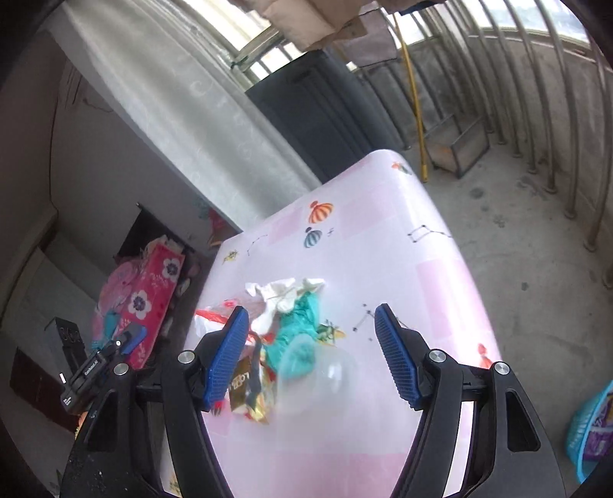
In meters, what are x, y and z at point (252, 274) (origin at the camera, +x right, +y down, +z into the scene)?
(-0.134, 0.052, 0.510)

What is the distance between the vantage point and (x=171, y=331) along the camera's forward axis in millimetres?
1860

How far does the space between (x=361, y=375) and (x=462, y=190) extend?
0.930m

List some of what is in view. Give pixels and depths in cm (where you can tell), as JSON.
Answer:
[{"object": "blue basket", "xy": [592, 433]}, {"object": "teal crumpled bag", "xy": [299, 337], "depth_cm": 28.7}]

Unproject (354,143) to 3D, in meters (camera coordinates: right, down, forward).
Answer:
(0.159, -0.406, 0.816)

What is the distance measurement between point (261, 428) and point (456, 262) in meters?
0.330

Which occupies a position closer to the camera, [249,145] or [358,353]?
[358,353]

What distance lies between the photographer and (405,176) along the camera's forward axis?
0.397m

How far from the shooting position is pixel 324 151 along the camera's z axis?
33.65 inches

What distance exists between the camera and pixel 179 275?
2.132 m

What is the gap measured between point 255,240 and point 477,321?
0.543 meters

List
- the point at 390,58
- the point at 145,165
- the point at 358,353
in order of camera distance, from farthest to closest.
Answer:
the point at 145,165, the point at 390,58, the point at 358,353

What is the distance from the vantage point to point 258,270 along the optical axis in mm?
503

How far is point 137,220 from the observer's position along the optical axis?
198.2 centimetres

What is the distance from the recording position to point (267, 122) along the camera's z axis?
2.492ft

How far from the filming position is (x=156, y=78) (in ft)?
1.662

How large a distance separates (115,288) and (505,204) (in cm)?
303.4

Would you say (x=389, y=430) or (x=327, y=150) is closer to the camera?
(x=389, y=430)
